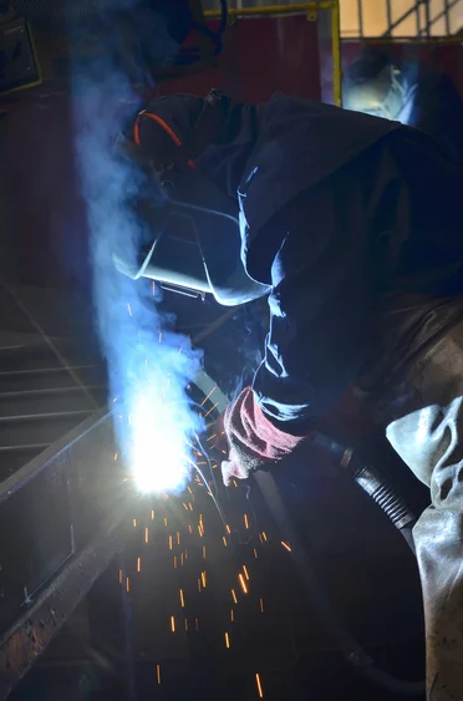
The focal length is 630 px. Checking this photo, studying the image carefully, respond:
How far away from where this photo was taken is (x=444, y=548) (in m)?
1.38

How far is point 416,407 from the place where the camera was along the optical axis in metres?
1.50

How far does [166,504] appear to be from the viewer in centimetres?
227

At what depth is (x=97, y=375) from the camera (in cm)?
239

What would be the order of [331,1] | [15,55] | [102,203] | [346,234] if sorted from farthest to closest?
[331,1], [15,55], [102,203], [346,234]

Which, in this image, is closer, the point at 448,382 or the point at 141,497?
the point at 448,382

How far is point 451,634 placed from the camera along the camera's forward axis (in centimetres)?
134

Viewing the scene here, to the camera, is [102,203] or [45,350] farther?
[45,350]

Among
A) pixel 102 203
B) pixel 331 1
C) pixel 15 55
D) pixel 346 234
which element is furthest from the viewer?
pixel 331 1

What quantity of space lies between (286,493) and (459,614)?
1.73m

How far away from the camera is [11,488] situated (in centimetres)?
129

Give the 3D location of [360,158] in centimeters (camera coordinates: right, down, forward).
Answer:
(29, -44, 142)

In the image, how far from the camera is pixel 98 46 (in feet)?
8.22

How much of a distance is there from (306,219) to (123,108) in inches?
34.1

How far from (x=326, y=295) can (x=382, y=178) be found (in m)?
0.30

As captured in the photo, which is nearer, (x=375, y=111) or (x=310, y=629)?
(x=310, y=629)

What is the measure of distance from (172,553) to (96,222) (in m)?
1.47

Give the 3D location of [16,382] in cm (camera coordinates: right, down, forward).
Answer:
(-82, 12, 240)

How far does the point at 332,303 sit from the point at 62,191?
7.46ft

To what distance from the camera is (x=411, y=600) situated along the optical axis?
290 cm

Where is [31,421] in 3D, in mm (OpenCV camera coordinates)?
(-631, 224, 1991)

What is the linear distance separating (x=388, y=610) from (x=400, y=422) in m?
1.68

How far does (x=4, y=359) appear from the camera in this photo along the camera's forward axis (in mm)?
2575
